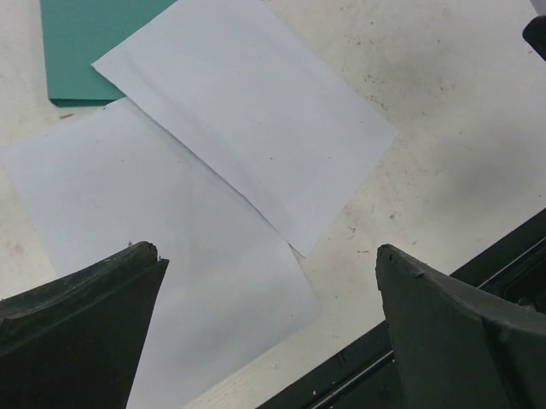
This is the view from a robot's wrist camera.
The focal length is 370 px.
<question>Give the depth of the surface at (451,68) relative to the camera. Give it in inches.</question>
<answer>20.3</answer>
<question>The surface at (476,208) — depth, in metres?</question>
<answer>0.481</answer>
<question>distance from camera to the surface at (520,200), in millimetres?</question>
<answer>504</answer>
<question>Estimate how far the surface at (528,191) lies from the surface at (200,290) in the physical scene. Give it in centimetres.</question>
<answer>46.7</answer>
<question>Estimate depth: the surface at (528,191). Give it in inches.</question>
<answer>20.1</answer>
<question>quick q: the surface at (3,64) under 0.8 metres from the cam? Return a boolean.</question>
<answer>True</answer>
